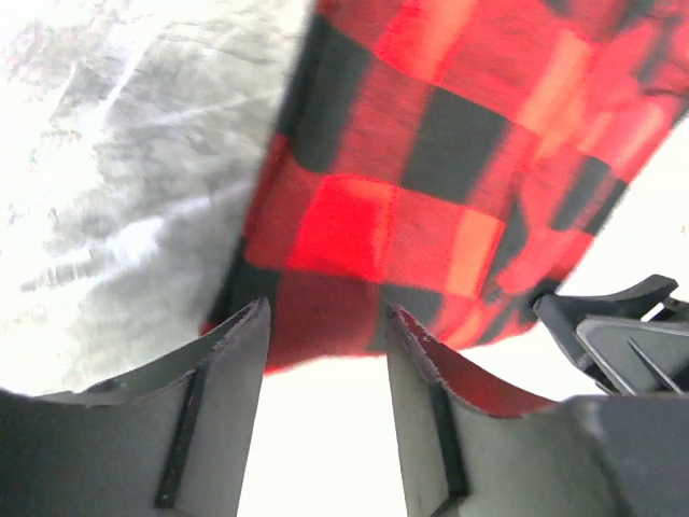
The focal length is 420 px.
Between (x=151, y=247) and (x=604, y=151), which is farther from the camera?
(x=604, y=151)

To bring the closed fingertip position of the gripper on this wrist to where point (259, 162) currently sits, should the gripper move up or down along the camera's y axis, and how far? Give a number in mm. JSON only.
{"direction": "up", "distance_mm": 52}

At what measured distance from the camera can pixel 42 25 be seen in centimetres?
10.2

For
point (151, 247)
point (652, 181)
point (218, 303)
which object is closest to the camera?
point (151, 247)

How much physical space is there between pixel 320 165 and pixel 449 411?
0.351 feet

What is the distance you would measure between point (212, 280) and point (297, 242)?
3.5 cm

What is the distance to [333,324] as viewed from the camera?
0.628ft

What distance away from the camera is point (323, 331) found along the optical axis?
0.624 ft

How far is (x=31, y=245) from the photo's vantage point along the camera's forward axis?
0.396ft

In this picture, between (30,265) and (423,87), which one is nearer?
(30,265)

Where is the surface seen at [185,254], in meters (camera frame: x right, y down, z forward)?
(-0.056, -0.002, 0.149)

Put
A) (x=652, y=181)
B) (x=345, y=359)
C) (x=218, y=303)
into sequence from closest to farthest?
(x=218, y=303) → (x=345, y=359) → (x=652, y=181)

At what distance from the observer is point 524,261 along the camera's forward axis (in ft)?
0.847

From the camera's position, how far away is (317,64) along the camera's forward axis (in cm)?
14.0

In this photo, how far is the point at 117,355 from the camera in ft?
0.499

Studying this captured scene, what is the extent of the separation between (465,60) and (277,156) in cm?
8.3

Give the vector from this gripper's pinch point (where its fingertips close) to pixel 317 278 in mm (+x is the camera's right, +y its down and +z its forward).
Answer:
(-5, -11, 25)

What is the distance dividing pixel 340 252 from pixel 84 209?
9.1 centimetres

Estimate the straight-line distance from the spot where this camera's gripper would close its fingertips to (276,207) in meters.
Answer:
0.042

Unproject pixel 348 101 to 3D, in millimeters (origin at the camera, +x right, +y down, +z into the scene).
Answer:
(2, -55, 146)

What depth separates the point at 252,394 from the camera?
12.9 centimetres

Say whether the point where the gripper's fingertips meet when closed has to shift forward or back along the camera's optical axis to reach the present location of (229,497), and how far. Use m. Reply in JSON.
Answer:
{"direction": "back", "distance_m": 0.044}

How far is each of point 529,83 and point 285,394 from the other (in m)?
0.188

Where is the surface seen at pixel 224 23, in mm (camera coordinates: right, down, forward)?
(-35, -70, 123)

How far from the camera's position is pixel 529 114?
0.193m

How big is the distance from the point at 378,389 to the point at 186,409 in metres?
0.205

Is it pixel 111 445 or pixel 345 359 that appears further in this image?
pixel 345 359
